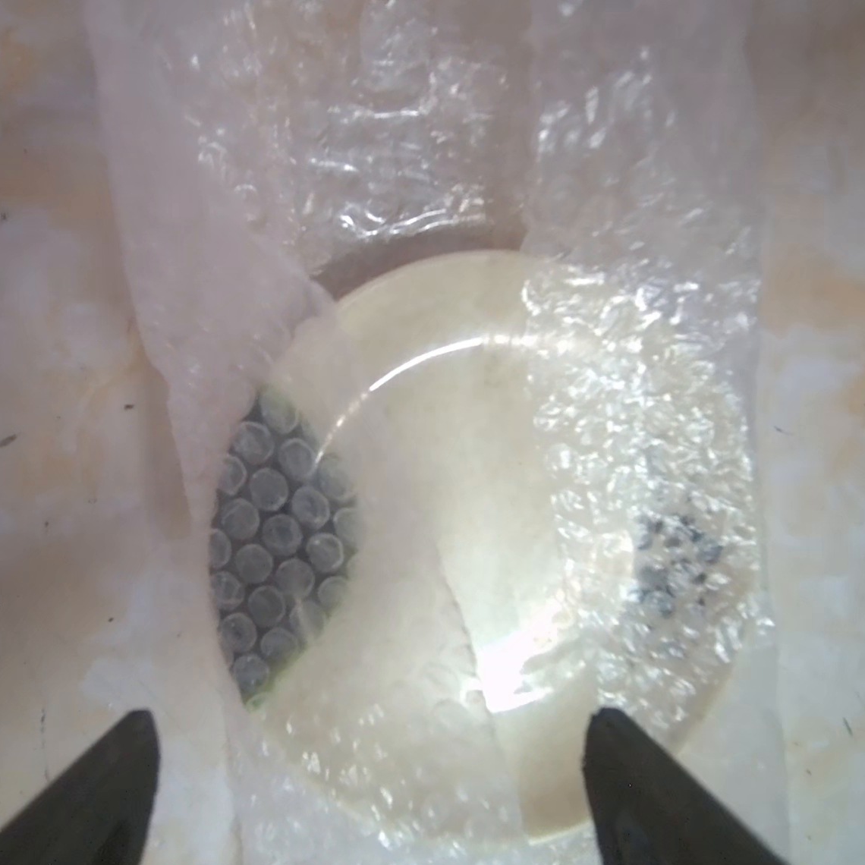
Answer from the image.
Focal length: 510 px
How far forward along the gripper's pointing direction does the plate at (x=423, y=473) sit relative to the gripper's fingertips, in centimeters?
7
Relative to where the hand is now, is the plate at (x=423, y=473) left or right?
right
